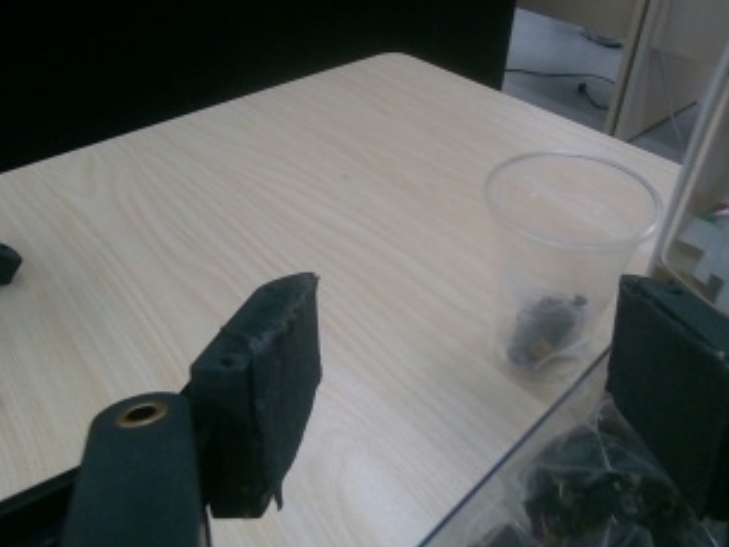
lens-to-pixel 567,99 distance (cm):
177
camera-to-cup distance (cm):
19
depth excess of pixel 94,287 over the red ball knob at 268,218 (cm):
not in frame
